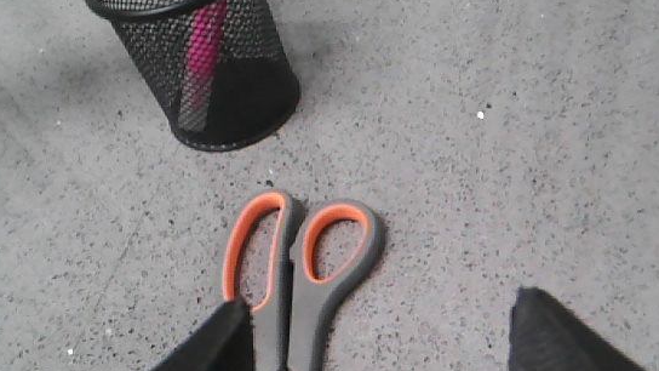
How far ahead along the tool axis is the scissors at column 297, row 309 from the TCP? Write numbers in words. Five inches
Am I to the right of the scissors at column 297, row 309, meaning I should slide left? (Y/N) Y
